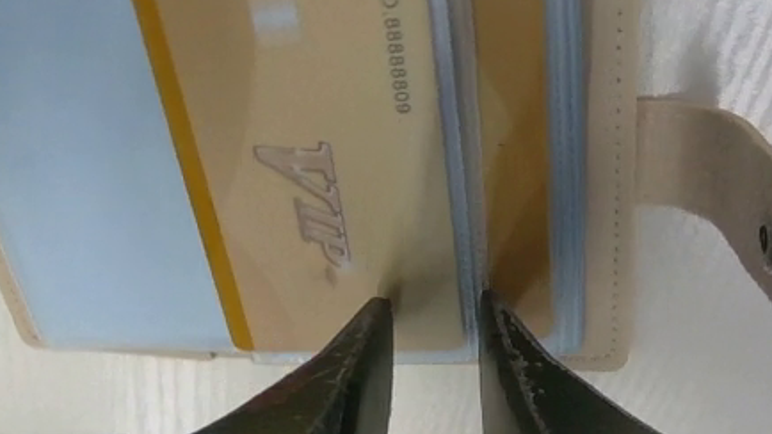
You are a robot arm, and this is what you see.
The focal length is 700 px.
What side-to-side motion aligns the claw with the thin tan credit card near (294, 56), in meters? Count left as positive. +0.025
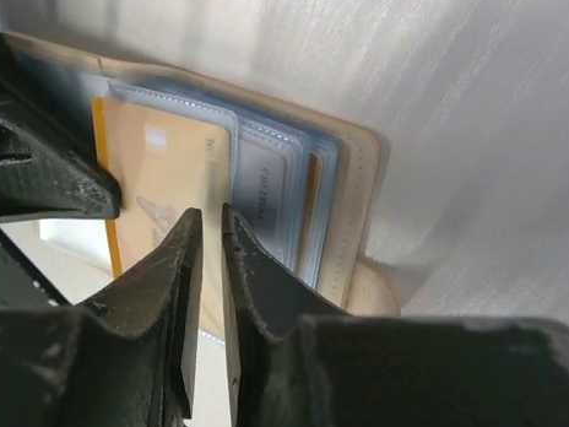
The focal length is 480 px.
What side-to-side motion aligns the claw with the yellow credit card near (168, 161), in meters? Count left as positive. +0.015
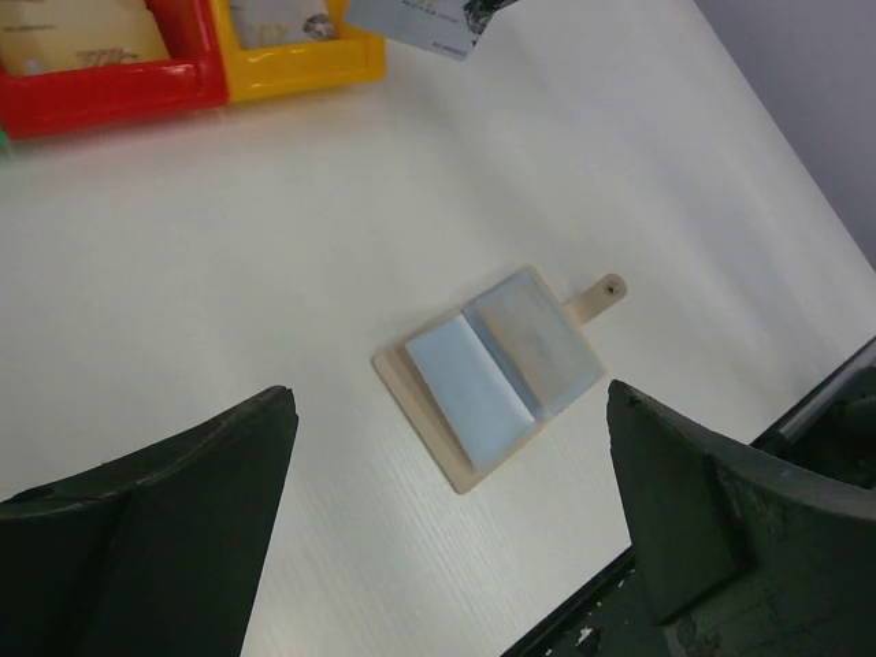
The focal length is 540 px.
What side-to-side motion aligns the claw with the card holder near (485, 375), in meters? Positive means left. -0.025
